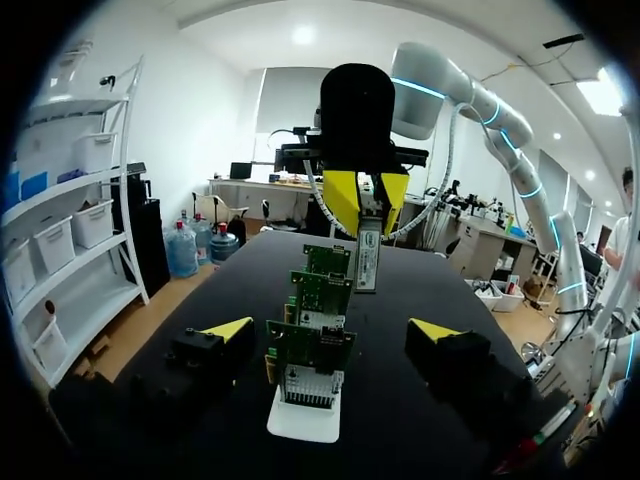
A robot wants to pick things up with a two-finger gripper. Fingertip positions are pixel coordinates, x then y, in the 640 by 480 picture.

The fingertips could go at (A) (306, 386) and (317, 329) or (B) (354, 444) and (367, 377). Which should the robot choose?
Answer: A

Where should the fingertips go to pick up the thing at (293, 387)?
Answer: [[264, 337], [345, 373]]

